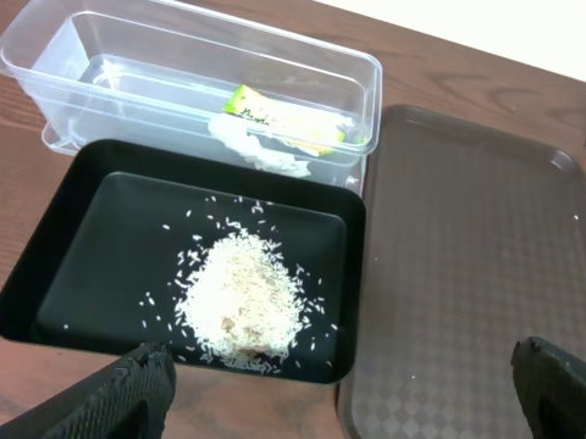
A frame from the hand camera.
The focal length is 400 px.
Query: What's the horizontal offset of the black tray at <98, 260> from the tool tip in this view?
A) left 0.22 m
B) right 0.22 m
Result: A
Query: Approach-axis distance from fingertips to the black tray at <98, 260>, please.
A) 0.09 m
B) 0.23 m
C) 0.15 m
Result: B
